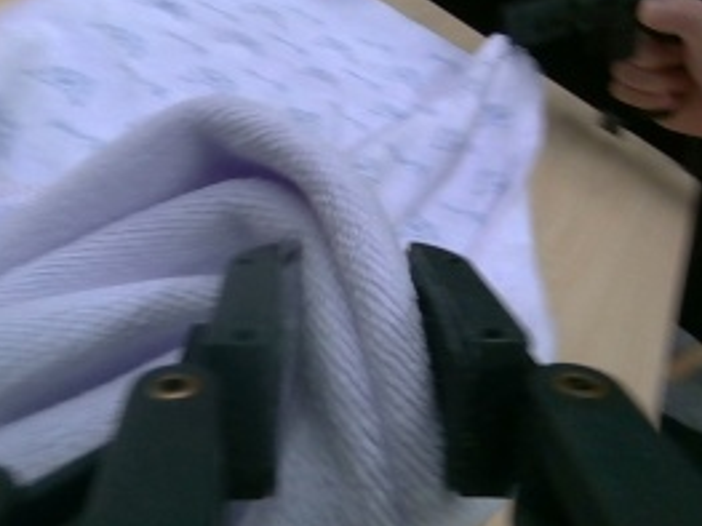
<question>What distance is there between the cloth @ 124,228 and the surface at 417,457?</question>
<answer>8.3 cm</answer>
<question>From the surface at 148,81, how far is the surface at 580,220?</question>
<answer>28.8 cm</answer>
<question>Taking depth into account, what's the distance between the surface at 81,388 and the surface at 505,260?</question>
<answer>24.6 cm</answer>
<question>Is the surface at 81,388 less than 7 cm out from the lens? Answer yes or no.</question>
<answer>no</answer>
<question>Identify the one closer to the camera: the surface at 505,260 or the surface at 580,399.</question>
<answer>the surface at 580,399</answer>
